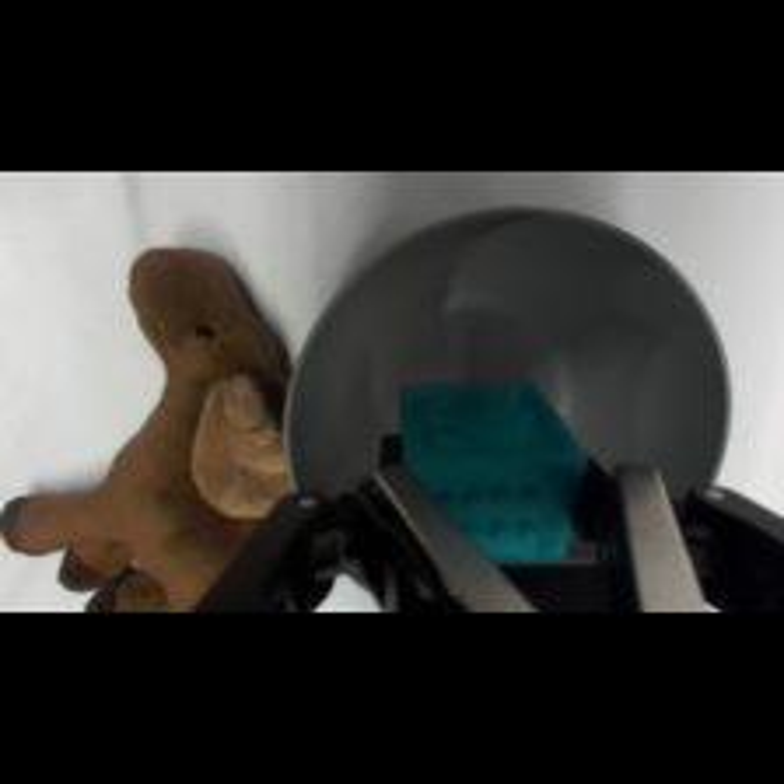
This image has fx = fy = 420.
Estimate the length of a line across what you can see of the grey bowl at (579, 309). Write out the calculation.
True size: about 15.4 cm
Opposite edges: (306, 350), (723, 354)
Apparent size = sqrt((723 - 306)^2 + (354 - 350)^2) = 417 px
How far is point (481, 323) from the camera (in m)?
0.21
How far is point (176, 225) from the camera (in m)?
0.20
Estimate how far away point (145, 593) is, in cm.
23.4
